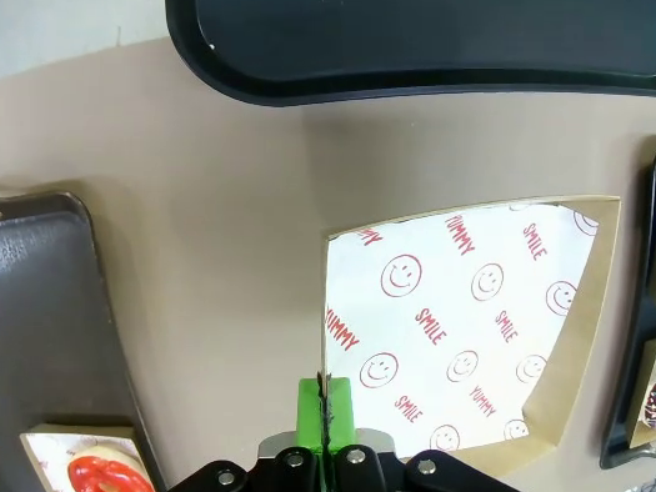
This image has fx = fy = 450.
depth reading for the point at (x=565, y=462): 45.8 cm
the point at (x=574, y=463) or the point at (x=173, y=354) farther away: the point at (x=574, y=463)
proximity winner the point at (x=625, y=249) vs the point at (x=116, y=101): the point at (x=116, y=101)
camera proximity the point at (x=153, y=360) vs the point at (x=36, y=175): the point at (x=36, y=175)
